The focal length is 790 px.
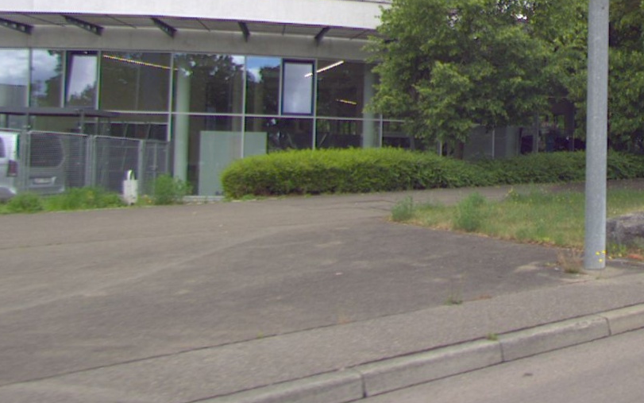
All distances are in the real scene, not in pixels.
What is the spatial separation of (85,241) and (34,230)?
1.50 metres

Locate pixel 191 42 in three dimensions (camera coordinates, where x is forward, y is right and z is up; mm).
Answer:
(24433, -3778, 4575)

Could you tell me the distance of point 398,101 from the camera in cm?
1932

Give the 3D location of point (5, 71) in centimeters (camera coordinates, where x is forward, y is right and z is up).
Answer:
(3372, -1211, 502)

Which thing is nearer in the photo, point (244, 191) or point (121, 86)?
point (244, 191)

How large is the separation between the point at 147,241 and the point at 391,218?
11.5 ft

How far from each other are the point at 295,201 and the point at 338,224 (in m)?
3.52

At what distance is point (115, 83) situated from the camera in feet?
122

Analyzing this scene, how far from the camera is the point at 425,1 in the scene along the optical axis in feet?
59.0

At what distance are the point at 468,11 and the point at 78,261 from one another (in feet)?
37.9

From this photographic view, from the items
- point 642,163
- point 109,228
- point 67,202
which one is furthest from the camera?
point 642,163

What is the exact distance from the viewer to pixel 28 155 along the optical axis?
17.9 metres

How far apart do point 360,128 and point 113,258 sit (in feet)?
55.9

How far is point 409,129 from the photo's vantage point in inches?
819

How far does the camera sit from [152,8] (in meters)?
24.5

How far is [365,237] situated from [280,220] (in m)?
2.46

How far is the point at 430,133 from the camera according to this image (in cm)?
1944

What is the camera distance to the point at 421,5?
17939 mm

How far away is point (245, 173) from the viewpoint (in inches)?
611

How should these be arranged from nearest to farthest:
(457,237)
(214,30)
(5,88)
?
(457,237), (214,30), (5,88)

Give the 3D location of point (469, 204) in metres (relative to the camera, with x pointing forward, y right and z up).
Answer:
(12.58, 2.37, -0.07)

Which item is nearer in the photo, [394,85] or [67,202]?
[67,202]
